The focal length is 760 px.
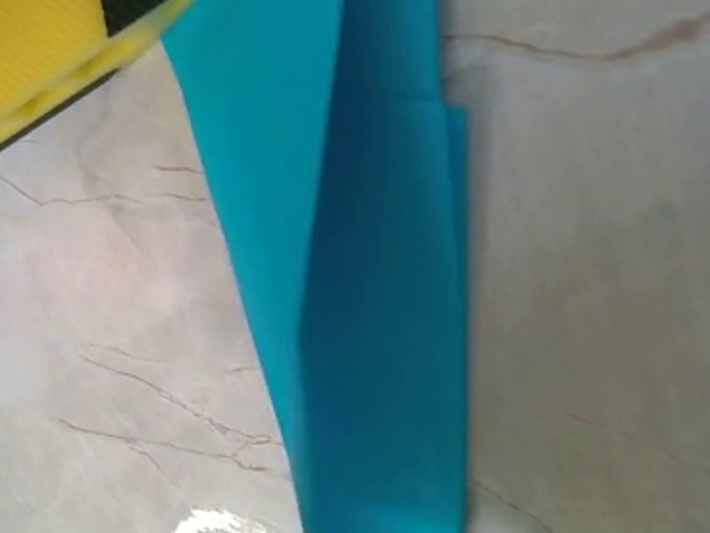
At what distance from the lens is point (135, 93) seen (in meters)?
0.119

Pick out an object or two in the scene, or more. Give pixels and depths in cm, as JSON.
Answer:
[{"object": "paper", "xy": [378, 362], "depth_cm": 10.2}]

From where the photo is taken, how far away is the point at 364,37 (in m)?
0.090

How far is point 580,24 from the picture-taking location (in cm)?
8.1

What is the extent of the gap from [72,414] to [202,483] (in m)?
0.039

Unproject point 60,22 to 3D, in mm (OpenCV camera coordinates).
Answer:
(-36, -30, 91)

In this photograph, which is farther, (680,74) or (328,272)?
(328,272)

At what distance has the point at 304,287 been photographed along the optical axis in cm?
10.6

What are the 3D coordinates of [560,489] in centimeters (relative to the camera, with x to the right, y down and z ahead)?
(2.5, 2.7, 9.5)

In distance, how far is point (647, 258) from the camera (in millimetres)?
83

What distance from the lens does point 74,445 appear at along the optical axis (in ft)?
0.519

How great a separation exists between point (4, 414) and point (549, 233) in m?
0.142

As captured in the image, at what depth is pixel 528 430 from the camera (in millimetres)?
96

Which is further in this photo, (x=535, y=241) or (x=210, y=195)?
(x=210, y=195)

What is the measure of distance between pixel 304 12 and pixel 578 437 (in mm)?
60

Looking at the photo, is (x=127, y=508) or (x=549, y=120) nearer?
(x=549, y=120)

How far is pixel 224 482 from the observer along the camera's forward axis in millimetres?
132
